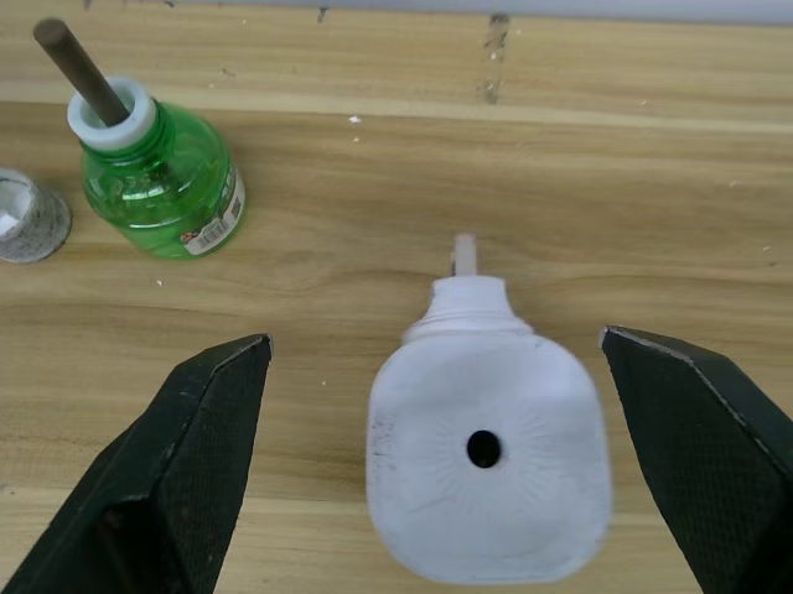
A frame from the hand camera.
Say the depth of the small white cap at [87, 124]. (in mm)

about 118mm

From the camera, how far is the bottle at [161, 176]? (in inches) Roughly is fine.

about 5in

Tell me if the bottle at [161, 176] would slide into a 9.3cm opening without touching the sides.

yes

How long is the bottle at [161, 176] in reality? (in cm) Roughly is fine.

about 6cm

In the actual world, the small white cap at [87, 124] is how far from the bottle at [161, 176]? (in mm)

about 22mm

